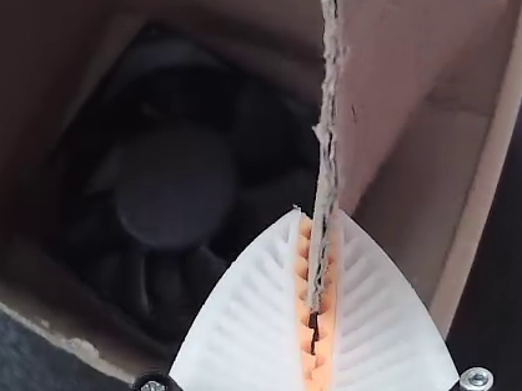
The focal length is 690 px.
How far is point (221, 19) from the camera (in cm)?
25.7
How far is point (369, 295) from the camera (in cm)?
12.1
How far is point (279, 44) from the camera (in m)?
0.258
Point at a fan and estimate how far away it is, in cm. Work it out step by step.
Location: (175, 193)
Edge pixels: (96, 290), (256, 79)
Size in pixels = sqrt((256 - 96)^2 + (290 - 79)^2) = 265 px
Physical size: about 9.9 cm
Depth = focal length * physical size / size in pixels = 690 * 9.9 / 265 = 25.8 cm
